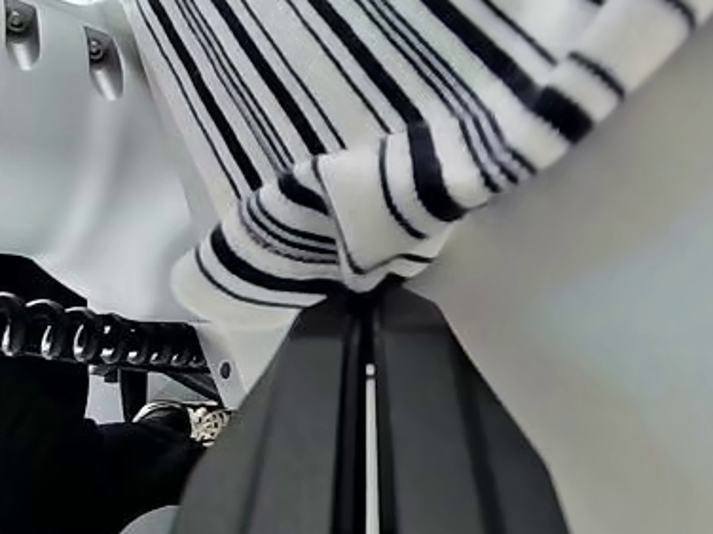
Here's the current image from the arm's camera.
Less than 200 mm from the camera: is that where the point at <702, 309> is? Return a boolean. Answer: true
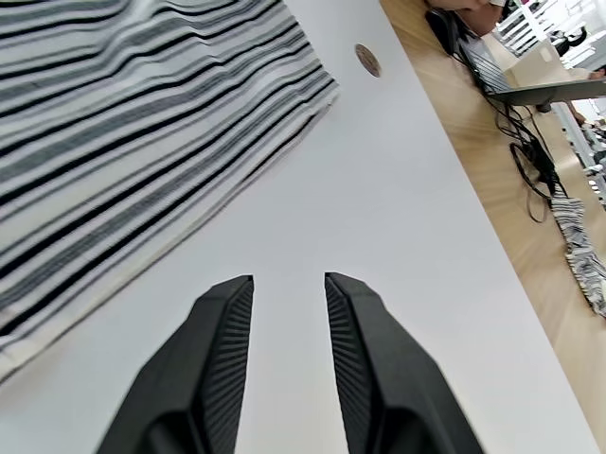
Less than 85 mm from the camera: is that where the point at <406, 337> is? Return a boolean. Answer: true
